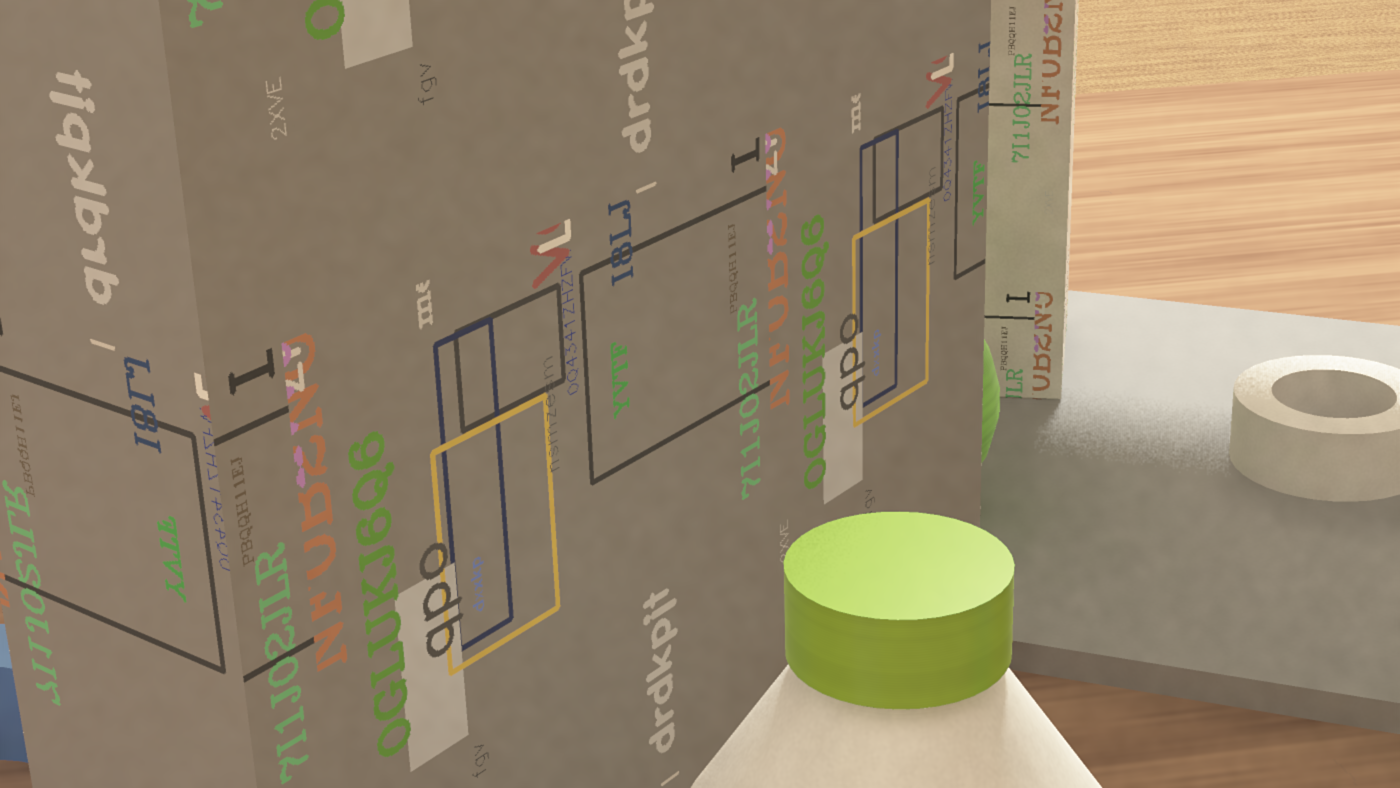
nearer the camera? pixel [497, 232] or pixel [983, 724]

pixel [983, 724]

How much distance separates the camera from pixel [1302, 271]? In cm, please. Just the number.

76.7

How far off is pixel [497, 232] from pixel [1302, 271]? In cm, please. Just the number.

47.8

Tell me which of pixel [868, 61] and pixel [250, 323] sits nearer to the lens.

pixel [250, 323]

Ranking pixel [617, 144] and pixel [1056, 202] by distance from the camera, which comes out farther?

pixel [1056, 202]

